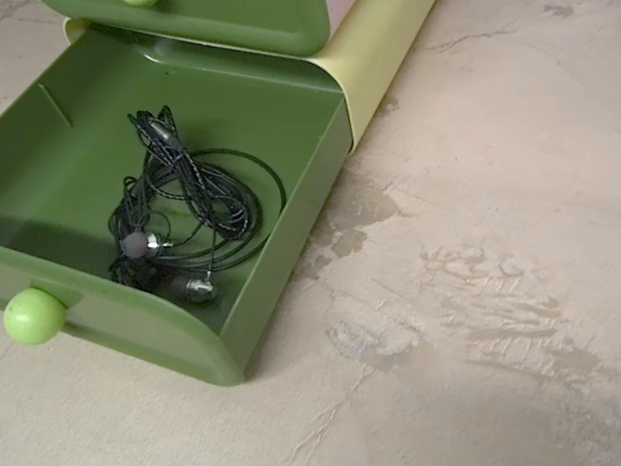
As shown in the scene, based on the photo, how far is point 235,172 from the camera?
0.360 m

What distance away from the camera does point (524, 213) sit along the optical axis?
303mm

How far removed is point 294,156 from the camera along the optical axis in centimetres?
35.7

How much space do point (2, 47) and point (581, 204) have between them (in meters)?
0.487

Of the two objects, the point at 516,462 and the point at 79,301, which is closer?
the point at 516,462

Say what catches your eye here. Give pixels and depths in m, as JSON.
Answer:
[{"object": "pulled-out bottom drawer", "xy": [12, 185], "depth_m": 0.373}]

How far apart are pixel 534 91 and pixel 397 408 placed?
0.717ft

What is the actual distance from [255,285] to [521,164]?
172 millimetres

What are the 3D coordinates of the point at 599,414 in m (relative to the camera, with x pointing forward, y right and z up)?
(0.235, 0.126, -0.073)

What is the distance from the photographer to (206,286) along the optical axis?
1.004ft

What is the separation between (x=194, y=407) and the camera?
0.922ft

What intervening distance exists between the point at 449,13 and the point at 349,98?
0.567ft

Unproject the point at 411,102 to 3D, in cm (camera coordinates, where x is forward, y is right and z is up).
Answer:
(37.4, 7.0, 8.3)

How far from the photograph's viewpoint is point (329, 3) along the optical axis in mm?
267

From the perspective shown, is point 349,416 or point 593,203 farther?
point 593,203

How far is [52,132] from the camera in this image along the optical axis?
389 mm

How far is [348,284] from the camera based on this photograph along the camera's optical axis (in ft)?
0.988

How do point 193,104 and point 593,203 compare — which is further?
point 193,104
